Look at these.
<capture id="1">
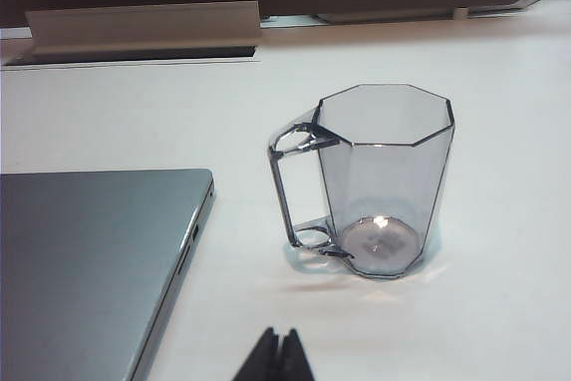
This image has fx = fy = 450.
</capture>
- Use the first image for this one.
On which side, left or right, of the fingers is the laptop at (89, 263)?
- left
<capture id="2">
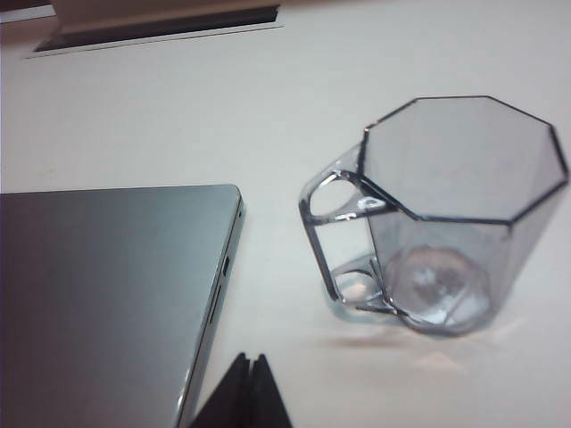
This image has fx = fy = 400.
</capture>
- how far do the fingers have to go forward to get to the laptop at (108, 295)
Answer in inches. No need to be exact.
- approximately 5 in
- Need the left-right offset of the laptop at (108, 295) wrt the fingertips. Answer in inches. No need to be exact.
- 4 in left
